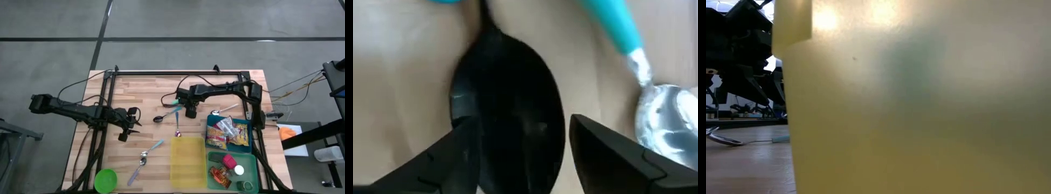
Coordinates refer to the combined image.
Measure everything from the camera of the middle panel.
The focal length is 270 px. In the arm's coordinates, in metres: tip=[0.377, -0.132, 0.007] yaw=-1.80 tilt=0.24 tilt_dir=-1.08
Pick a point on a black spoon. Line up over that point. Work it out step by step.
Black spoon: pixel (515, 131)
Where the gripper would land: (531, 130)
Error right in the image ≈ -0.006 m
Error up in the image ≈ 0.000 m
Image right, in the arm's axes = (cos(yaw), sin(yaw)) = (cos(-1.80), sin(-1.80)) = (-0.227, -0.974)
Image up, in the arm's axes = (-sin(yaw), cos(yaw)) = (0.974, -0.227)
Move = error right × image right + error up × image up = -0.006 × (-0.227, -0.974) + 0.000 × (0.974, -0.227) = (0.001, 0.006) m
Goal = tip + move = (0.377, -0.132) + (0.001, 0.006) = (0.378, -0.126) m
Length of the move = √(0.001² + 0.006²) = 0.006 m
Lined up already (within 0.02 m)? 0.006 < 0.02, so yes
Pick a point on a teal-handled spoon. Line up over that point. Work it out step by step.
Teal-handled spoon: pixel (616, 19)
Where the gripper would land: (531, 130)
Error right in the image ≈ 0.039 m
Error up in the image ≈ 0.044 m
Image right, in the arm's axes = (cos(yaw), sin(yaw)) = (cos(-1.80), sin(-1.80)) = (-0.227, -0.974)
Image up, in the arm's axes = (-sin(yaw), cos(yaw)) = (0.974, -0.227)
Move = error right × image right + error up × image up = 0.039 × (-0.227, -0.974) + 0.044 × (0.974, -0.227) = (0.034, -0.048) m
Goal = tip + move = (0.377, -0.132) + (0.034, -0.048) = (0.411, -0.180) m
Length of the move = √(0.034² + (-0.048)²) = 0.059 m
Lined up already (within 0.02 m)? 0.059 ≥ 0.02, so no
